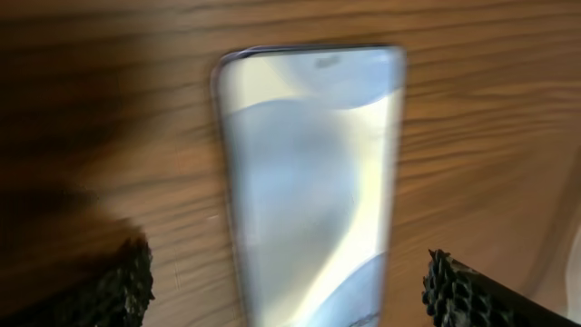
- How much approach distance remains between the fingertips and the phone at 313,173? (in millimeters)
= 38
